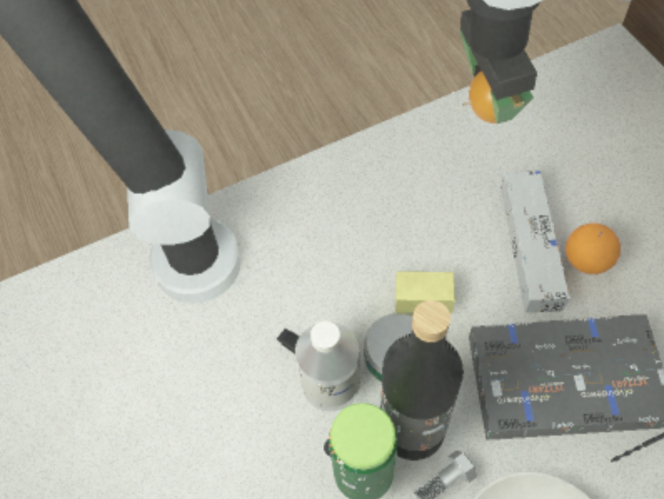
closer: the bottle seen at (x=421, y=383) or the box seen at (x=569, y=378) = the bottle
depth at the surface at (x=506, y=311) = 94.2 cm
distance camera to the bolt seen at (x=446, y=478) = 81.7 cm
